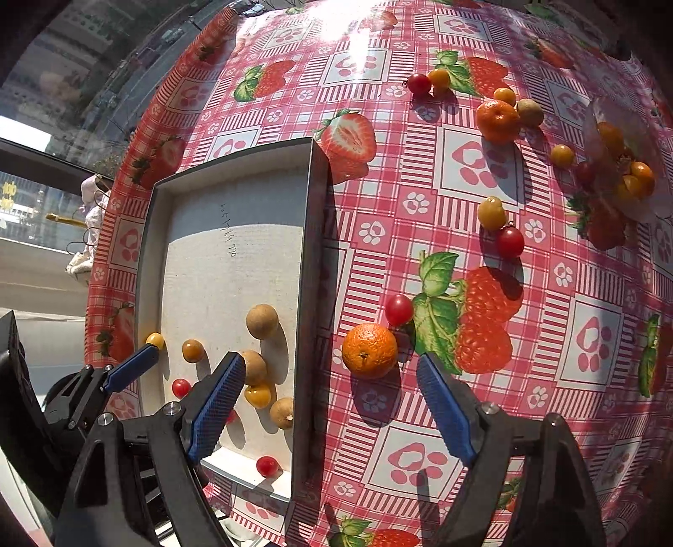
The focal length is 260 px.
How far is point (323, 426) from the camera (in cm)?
18.5
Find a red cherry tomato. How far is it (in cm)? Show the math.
Pixel: (398, 306)
Opposite edges: (393, 295), (404, 323)
Apparent span = √((404 - 393)² + (323 - 295)²) = 30 px
Physical span ≈ 2.0 cm
Depth = focal length · physical span / apparent span = 260 · 2.0 / 30 = 17.3 cm
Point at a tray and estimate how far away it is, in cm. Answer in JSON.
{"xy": [232, 238], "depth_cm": 22.2}
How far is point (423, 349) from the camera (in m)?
0.167
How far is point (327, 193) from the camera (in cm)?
20.0
